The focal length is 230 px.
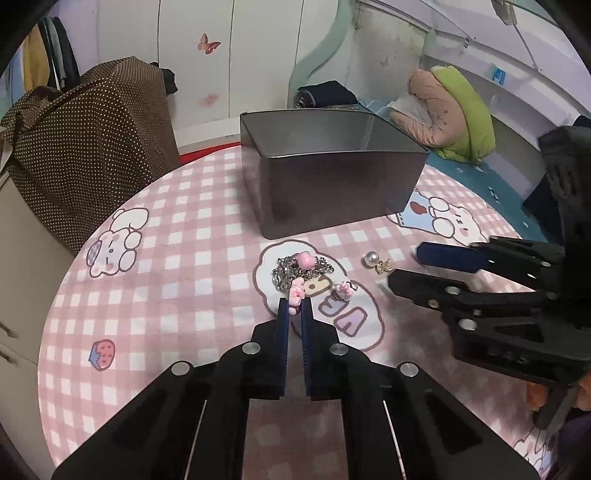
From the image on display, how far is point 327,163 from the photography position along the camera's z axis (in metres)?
0.136

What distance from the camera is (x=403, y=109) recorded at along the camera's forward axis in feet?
3.803

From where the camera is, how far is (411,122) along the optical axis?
113.5cm

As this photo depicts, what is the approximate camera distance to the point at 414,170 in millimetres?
170

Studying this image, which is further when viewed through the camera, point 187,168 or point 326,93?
point 326,93

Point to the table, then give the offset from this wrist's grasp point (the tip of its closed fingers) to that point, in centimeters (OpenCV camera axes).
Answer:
[177, 229], offset (-10.0, -5.0, 4.2)

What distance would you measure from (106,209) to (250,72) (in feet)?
3.621

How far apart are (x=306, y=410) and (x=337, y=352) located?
58mm

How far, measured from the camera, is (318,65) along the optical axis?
1.118 m

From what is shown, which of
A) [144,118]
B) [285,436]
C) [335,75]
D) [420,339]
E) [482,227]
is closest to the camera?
[285,436]

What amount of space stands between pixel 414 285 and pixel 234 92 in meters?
1.430

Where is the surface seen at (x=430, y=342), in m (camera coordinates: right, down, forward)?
(0.090, 0.064, 0.126)

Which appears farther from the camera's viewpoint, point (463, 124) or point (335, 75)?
point (335, 75)

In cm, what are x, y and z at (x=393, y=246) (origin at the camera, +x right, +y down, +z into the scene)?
(8.1, -0.1, 18.0)

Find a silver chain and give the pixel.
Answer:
(292, 271)

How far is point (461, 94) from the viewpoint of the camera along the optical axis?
2.833ft

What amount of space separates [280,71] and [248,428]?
154.9 cm

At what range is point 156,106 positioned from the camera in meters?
0.588

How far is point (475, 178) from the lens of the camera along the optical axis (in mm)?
975
